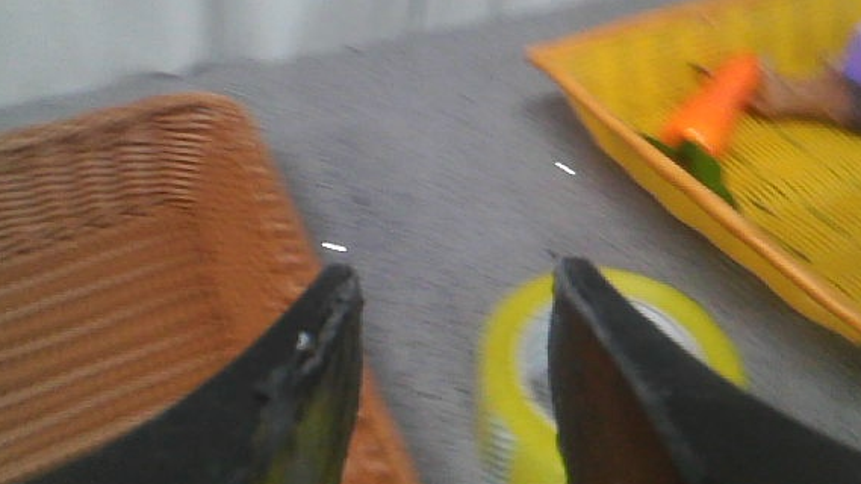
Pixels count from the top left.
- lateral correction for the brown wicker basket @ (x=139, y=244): left
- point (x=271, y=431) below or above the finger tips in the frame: below
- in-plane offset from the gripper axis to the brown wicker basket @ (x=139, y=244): left 16.8 cm / down 12.6 cm
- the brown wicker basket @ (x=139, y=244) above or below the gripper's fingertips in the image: above
